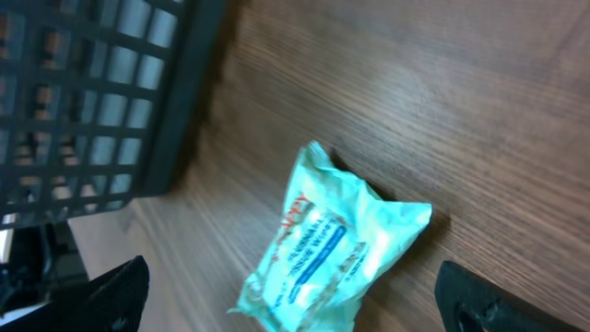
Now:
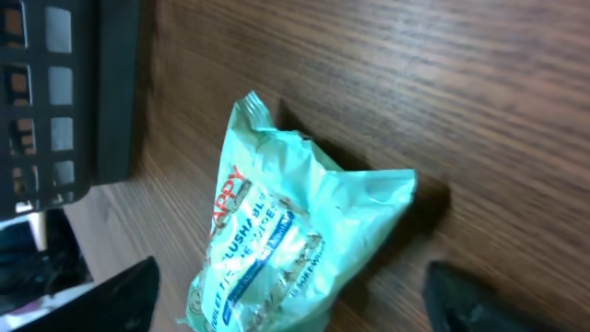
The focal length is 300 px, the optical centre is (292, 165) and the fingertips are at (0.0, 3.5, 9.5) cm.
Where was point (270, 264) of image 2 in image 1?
[327, 261]
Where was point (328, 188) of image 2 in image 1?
[373, 211]
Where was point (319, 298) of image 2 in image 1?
[364, 283]
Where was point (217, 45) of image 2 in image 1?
[280, 102]
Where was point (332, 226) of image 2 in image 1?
[376, 236]
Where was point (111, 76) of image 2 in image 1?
[174, 109]
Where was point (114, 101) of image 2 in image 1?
[172, 129]
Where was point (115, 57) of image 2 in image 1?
[181, 95]
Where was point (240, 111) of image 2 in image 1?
[306, 154]
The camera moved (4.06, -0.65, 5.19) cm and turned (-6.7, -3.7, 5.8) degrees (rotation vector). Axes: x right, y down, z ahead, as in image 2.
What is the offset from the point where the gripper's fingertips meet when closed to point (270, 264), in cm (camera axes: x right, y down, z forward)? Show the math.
In image 1: (327, 261)
Lens distortion: small
Without the rotation = (327, 261) rotated by (6.7, 3.7, -5.8) degrees = (353, 220)
Parallax in x = 353 - 270 = 83 px
Pixels from centre = 353 - 292 = 61 px
Depth = (focal length * move right - pixels from centre * move ahead) / parallax = (300 * 4.06 - 61 * 5.19) / 83 = (1218 - 316.59) / 83 = 901.41 / 83 = 10.9 cm
Right of the camera = (x - centre x) * depth / focal length = (270 - 292) * 10.9 / 300 = -0.8 cm
Down from the camera = (y - centre y) * depth / focal length = (264 - 165) * 10.9 / 300 = 3.6 cm
From the fingertips = (right, down, depth) - fingertips = (-0.8, 3.6, 10.9) - (0.0, 3.5, 9.5) = (-0.8, 0.1, 1.4) cm
Would closing now pinch that exact spot? maybe
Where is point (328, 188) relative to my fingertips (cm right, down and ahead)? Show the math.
In image 1: (373, 211)
Lens distortion: small
Without the rotation = (373, 211) rotated by (6.7, 3.7, -5.8) degrees = (396, 167)
Parallax in x = 396 - 328 = 68 px
Pixels from centre = 396 - 292 = 104 px
Depth = (focal length * move right - pixels from centre * move ahead) / parallax = (300 * 4.06 - 104 * 5.19) / 68 = (1218 - 539.76) / 68 = 678.24 / 68 = 10.0 cm
Right of the camera = (x - centre x) * depth / focal length = (328 - 292) * 10.0 / 300 = 1.2 cm
Down from the camera = (y - centre y) * depth / focal length = (188 - 165) * 10.0 / 300 = 0.8 cm
From the fingertips = (right, down, depth) - fingertips = (1.2, 0.8, 10.0) - (0.0, 3.5, 9.5) = (1.2, -2.7, 0.5) cm
Would closing now pinch that exact spot? no
